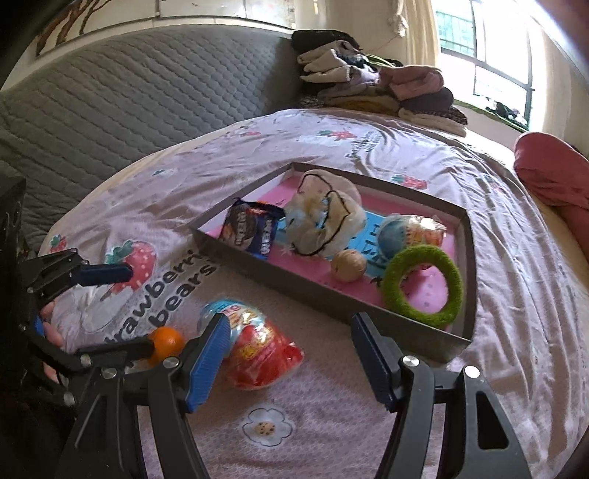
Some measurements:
pixel of the cookie packet ... (x=254, y=228)
depth of point (x=235, y=80) ... 780 millimeters.
farther of the cloth pouch and point (x=182, y=392) ... The cloth pouch.
pixel of the tray ... (x=405, y=328)
